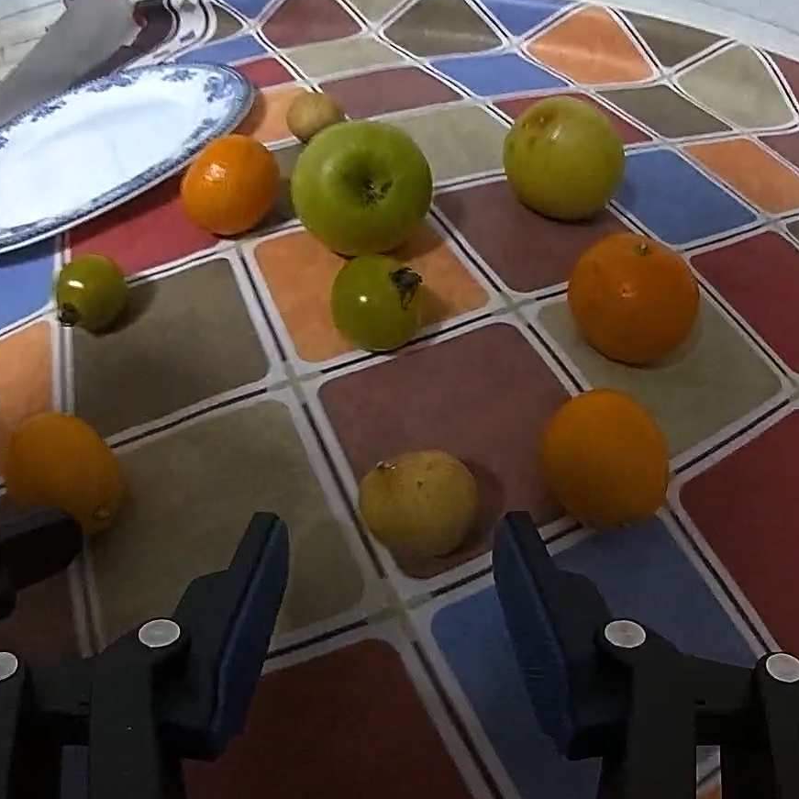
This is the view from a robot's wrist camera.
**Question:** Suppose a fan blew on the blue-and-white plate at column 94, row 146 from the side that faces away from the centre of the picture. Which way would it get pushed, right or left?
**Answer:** Right.

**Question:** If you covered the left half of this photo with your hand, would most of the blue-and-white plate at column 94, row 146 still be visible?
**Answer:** No.

